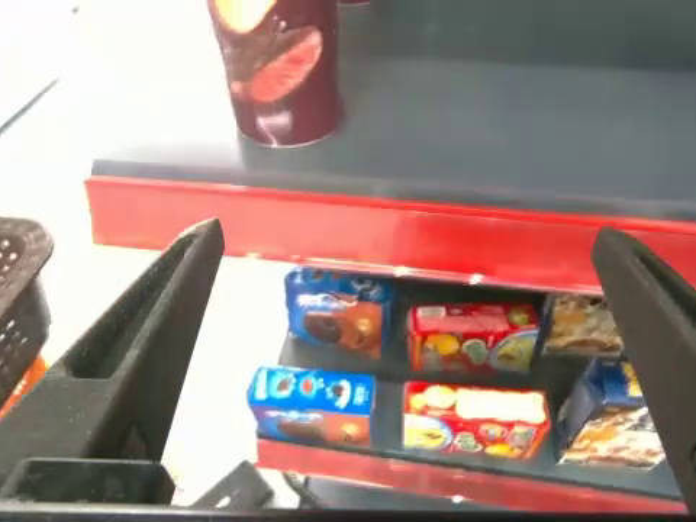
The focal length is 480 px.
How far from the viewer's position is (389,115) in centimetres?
27.4

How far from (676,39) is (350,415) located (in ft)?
1.36

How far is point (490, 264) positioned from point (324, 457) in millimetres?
363

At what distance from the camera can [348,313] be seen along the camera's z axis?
1.840ft

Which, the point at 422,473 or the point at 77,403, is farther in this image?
the point at 422,473

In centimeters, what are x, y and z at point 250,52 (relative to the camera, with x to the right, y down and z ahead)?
(-4.6, -9.9, 22.8)

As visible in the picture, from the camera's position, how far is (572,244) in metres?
0.23

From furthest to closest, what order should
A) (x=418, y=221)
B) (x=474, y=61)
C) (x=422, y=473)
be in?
1. (x=422, y=473)
2. (x=474, y=61)
3. (x=418, y=221)

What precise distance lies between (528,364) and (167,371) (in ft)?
1.71

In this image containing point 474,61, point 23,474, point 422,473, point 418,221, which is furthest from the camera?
point 422,473

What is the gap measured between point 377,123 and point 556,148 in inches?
3.86

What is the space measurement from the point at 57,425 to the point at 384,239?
18.7 centimetres

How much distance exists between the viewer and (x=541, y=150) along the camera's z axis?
0.25 metres

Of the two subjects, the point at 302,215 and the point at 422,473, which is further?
the point at 422,473

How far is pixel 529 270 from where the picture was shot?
0.780 ft

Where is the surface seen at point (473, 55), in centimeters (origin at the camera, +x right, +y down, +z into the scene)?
(8.5, -13.9, 31.7)

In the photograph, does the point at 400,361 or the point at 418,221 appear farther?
the point at 400,361

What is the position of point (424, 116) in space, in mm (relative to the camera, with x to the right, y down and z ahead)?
(44, -83, 272)

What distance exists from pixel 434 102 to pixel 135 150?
17.1 centimetres

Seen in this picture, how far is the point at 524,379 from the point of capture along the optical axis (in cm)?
54.7

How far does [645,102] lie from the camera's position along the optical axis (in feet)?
0.90

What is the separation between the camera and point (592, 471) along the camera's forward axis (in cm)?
48.5

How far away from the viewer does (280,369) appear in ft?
1.63
